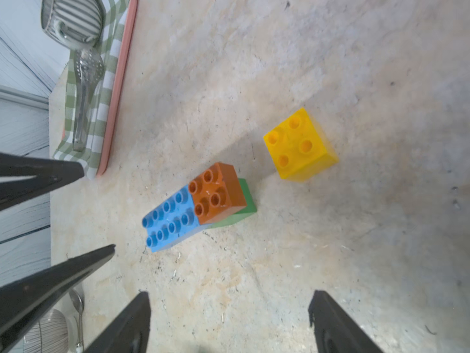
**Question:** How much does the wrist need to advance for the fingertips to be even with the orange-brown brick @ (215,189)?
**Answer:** Around 2.5 inches.

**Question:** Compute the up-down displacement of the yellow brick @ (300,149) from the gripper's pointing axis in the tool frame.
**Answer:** 1.6 inches up.

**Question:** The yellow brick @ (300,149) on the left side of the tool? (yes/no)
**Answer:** No.

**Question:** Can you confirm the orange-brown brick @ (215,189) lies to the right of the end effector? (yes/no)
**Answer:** No.

